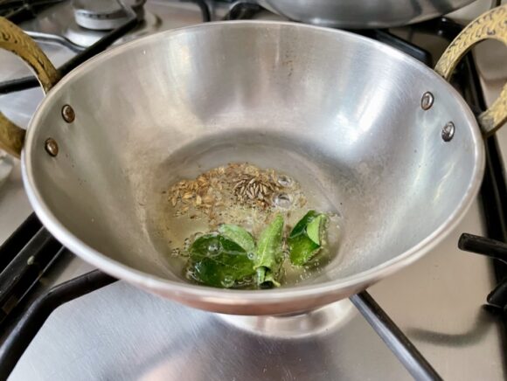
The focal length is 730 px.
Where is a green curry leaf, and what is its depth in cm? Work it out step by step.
Location: (269, 252)
Edges: (264, 285), (278, 214)
Size in the image = √((278 - 264)² + (285 - 214)²) = 72 px
Actual size ≈ 3.0 cm
Depth = focal length · actual size / size in the image = 730 · 3.0 / 72 = 30.4 cm
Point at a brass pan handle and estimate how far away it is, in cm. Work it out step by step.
Location: (464, 45)
Edges: (476, 18), (487, 134)
Size in the image = √((487 - 476)² + (134 - 18)²) = 117 px
Actual size ≈ 4.6 cm
Depth = focal length · actual size / size in the image = 730 · 4.6 / 117 = 28.7 cm
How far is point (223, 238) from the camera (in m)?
0.314
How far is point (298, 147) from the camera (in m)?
0.377
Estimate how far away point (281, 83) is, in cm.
37.8
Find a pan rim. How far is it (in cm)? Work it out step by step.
Location: (245, 296)
Edges: (31, 202), (468, 205)
Size in the image = √((468 - 31)² + (205 - 202)²) = 437 px
Actual size ≈ 14.0 cm
Depth = focal length · actual size / size in the image = 730 · 14.0 / 437 = 23.4 cm
